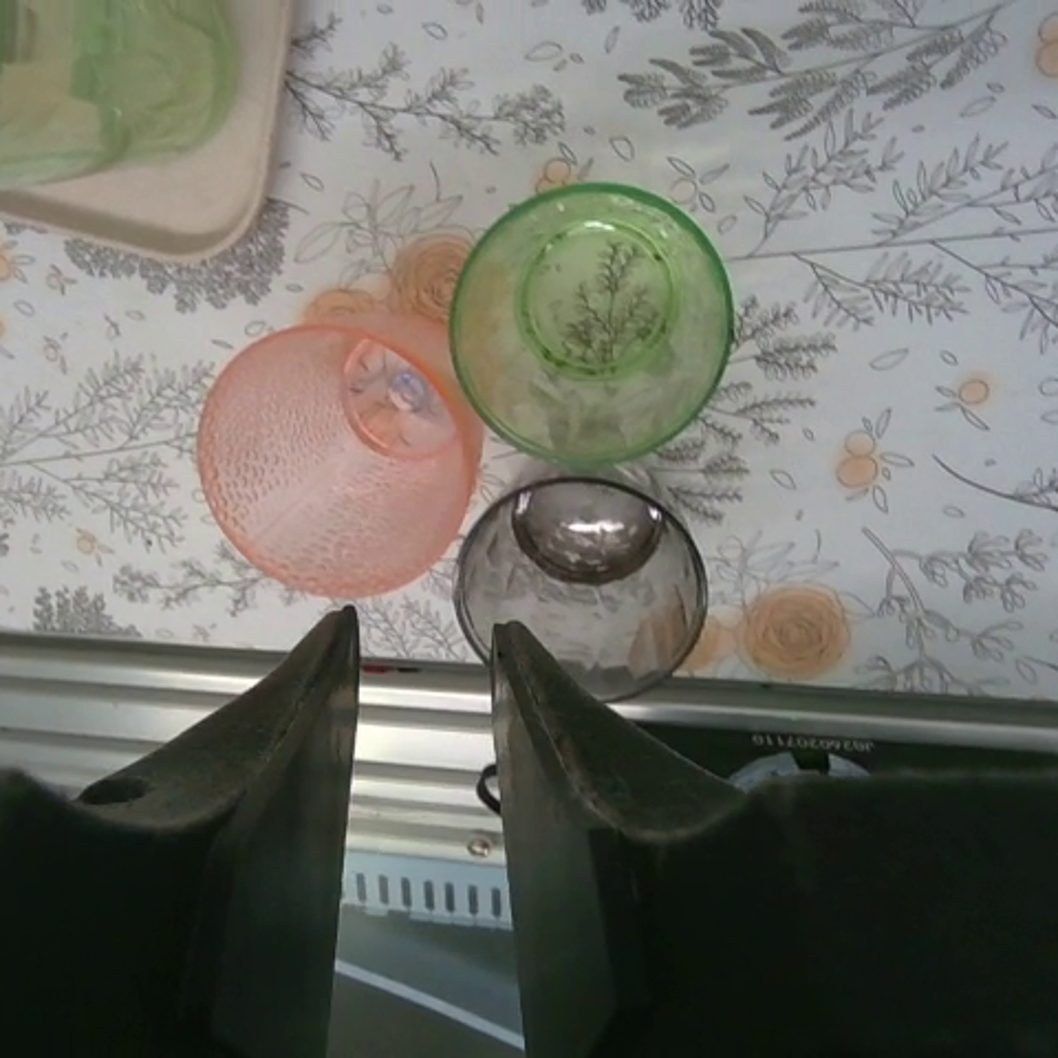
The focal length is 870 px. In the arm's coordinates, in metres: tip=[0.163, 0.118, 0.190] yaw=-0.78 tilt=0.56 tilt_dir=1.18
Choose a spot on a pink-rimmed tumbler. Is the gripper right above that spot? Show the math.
Pink-rimmed tumbler: pixel (314, 512)
Going straight down, the gripper lands at: (545, 411)
Error right in the picture ≈ -0.060 m
Error up in the picture ≈ -0.017 m
Picture right, in the arm's axes = (cos(yaw), sin(yaw)) = (cos(-0.78), sin(-0.78)) = (0.711, -0.703)
Picture up, in the arm's axes = (-sin(yaw), cos(yaw)) = (0.703, 0.711)
Move = error right · picture right + error up · picture up = -0.060 · (0.711, -0.703) + (-0.017) · (0.703, 0.711) = (-0.055, 0.030) m
Target = tip + move = (0.163, 0.118) + (-0.055, 0.030) = (0.108, 0.148) m
Distance to move = √((-0.055)² + 0.030²) = 0.063 m
Lined up (within 0.02 m)? 0.063 ≥ 0.02, so no
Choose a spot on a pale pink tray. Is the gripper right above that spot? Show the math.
Pale pink tray: pixel (177, 210)
Going straight down, the gripper lands at: (545, 411)
Error right in the picture ≈ -0.136 m
Error up in the picture ≈ 0.068 m
Picture right, in the arm's axes = (cos(yaw), sin(yaw)) = (cos(-0.78), sin(-0.78)) = (0.711, -0.703)
Picture up, in the arm's axes = (-sin(yaw), cos(yaw)) = (0.703, 0.711)
Move = error right · picture right + error up · picture up = -0.136 · (0.711, -0.703) + 0.068 · (0.703, 0.711) = (-0.049, 0.144) m
Target = tip + move = (0.163, 0.118) + (-0.049, 0.144) = (0.114, 0.262) m
Distance to move = √((-0.049)² + 0.144²) = 0.152 m
Lined up (within 0.02 m)? 0.152 ≥ 0.02, so no
